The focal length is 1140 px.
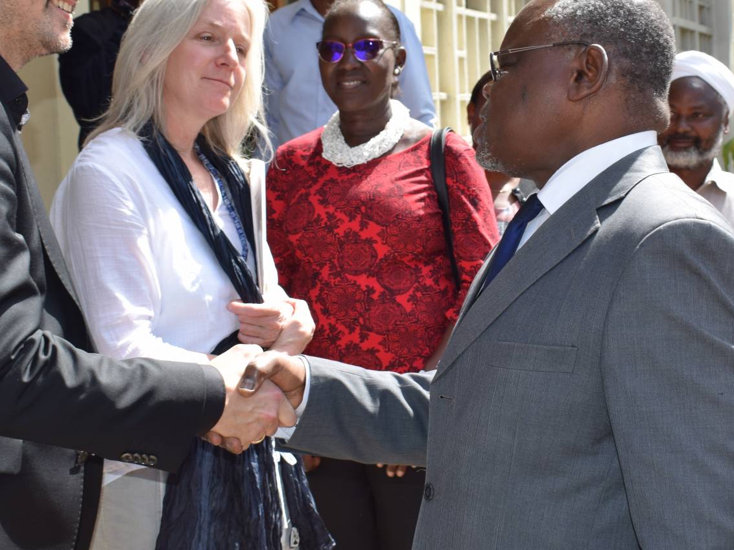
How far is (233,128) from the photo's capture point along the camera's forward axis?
3.19m

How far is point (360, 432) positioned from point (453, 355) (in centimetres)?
51

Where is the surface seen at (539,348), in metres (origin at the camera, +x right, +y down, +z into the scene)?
(0.28, 0.12, 1.82)

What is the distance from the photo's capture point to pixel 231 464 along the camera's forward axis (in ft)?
9.19

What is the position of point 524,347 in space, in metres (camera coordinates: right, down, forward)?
(0.25, 0.12, 1.84)

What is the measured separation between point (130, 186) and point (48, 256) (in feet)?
2.21

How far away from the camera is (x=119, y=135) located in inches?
114

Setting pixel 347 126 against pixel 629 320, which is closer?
pixel 629 320

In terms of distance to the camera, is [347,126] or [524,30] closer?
[524,30]

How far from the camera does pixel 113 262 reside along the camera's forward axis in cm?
270

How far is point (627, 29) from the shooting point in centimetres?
197

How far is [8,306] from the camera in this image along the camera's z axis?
195 cm

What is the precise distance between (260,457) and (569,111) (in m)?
1.27

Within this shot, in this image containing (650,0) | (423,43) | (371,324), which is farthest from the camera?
(423,43)

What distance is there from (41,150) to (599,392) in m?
3.51

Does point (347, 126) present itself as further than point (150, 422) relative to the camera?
Yes

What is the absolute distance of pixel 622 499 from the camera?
1809 millimetres

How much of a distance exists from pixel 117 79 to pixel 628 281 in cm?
172

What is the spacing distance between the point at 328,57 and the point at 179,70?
796 mm

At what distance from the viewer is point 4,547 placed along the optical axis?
2008mm

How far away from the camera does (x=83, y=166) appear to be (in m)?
2.79

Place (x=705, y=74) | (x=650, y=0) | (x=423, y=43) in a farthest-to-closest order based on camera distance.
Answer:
(x=423, y=43) > (x=705, y=74) > (x=650, y=0)

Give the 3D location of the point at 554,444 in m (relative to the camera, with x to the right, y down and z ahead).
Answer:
(0.30, 0.27, 1.79)
